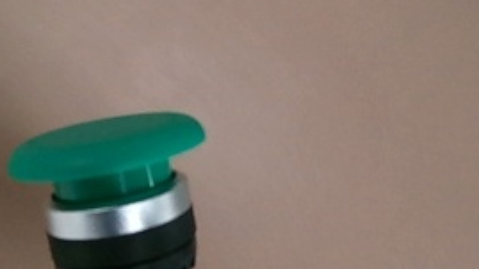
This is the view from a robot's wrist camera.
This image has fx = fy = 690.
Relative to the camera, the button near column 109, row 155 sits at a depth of 0.13 m.
